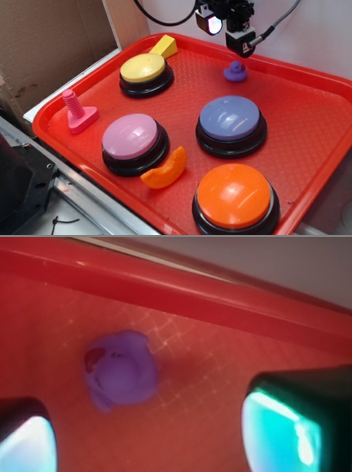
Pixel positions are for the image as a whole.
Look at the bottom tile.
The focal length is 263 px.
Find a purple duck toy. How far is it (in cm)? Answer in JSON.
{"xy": [120, 369], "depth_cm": 14.9}
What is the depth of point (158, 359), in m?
0.152
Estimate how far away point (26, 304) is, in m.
0.148
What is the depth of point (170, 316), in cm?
15.5
